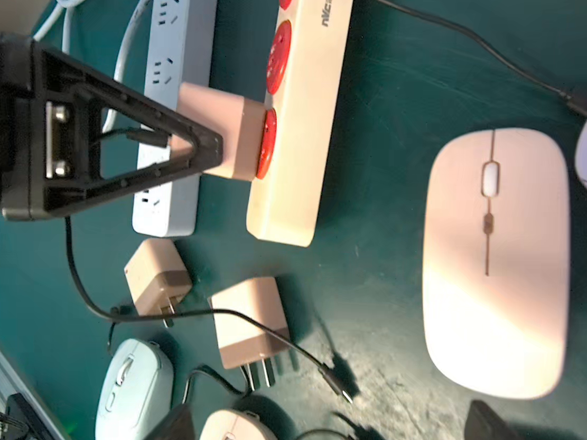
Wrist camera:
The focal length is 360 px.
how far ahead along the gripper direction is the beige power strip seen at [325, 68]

~13.9 cm

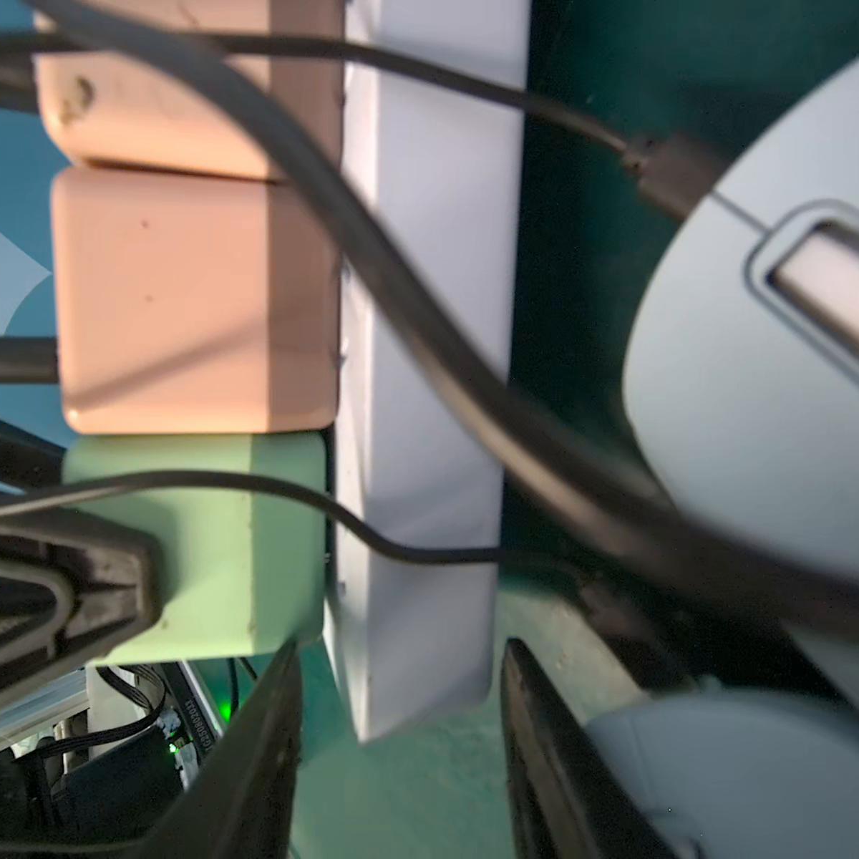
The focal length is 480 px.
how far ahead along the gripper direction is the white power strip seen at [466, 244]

~1.5 cm

